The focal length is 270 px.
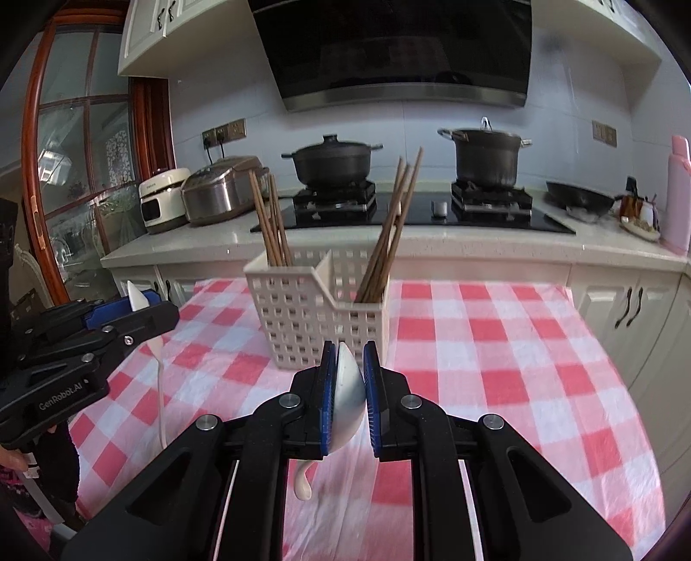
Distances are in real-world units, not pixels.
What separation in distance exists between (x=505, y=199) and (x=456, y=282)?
31.5 centimetres

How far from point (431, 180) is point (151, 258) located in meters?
1.032

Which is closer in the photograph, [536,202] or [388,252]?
[388,252]

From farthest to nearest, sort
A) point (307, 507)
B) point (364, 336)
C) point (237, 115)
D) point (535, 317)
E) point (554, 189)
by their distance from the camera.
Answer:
point (237, 115) > point (554, 189) > point (535, 317) > point (364, 336) > point (307, 507)

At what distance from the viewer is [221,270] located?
0.622 meters

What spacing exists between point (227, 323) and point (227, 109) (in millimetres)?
1067

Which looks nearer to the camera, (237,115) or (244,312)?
(244,312)

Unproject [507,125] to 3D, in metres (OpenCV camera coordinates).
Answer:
(0.631, -0.628, 0.768)

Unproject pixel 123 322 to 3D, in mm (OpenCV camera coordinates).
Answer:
(-121, 20, 106)

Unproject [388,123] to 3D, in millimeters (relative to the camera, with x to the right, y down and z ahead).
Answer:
(160, -623, 881)

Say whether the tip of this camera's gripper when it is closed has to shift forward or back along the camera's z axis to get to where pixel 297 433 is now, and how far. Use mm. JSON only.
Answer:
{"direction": "back", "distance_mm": 67}

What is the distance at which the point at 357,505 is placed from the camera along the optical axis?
0.171 m

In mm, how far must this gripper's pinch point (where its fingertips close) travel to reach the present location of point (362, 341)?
153

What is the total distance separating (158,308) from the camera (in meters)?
0.129

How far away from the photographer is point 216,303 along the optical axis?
520mm

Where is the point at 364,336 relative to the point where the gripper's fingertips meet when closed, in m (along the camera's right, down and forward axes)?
(0.017, 0.017, 0.146)

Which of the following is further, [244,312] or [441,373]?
[244,312]

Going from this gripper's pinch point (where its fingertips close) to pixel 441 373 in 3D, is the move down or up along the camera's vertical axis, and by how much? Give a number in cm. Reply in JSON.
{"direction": "down", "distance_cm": 7.3}

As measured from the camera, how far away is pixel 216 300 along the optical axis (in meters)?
0.533

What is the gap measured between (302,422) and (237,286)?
57.0cm

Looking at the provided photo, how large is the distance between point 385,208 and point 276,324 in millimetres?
492

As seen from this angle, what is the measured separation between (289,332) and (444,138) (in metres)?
0.947

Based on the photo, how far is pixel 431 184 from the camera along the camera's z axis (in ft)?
3.093

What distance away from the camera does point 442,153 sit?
89.5 centimetres

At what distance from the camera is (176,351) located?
0.380 metres

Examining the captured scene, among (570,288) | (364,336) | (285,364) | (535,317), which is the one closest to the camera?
(364,336)

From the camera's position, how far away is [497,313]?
39.3cm
